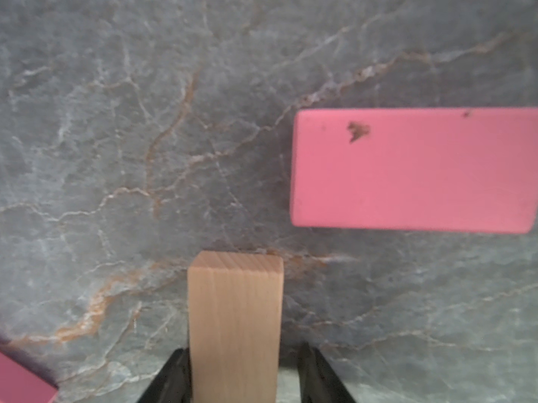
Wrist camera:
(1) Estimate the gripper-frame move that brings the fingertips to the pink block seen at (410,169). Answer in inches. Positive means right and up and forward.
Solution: [1.7, 2.8, 0.1]
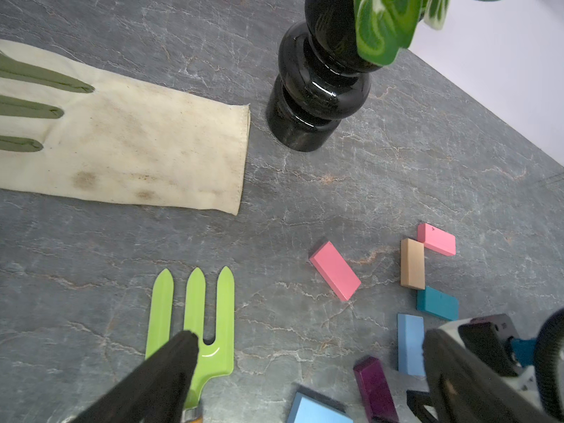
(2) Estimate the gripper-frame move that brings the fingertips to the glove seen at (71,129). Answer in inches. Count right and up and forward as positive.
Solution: [-8.3, 2.0, 6.2]
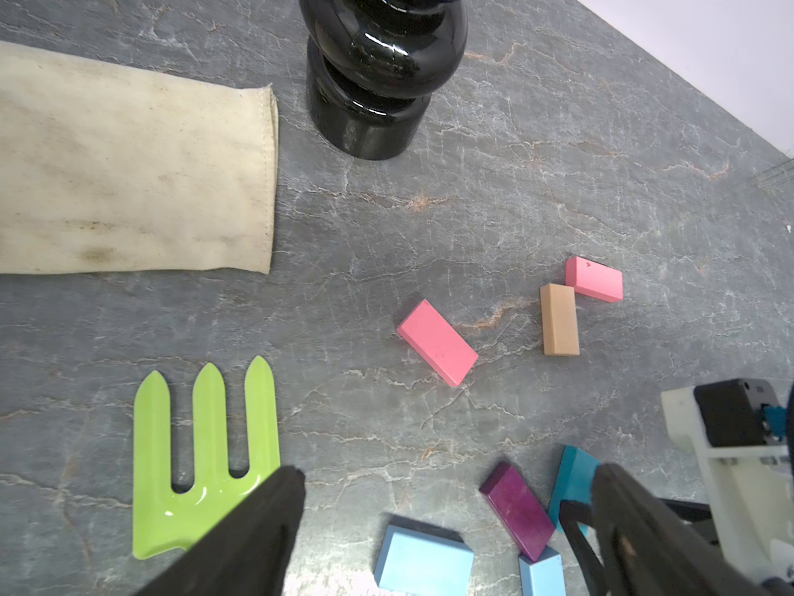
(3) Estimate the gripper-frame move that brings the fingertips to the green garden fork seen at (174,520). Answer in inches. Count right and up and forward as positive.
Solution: [-5.6, -3.7, 1.8]
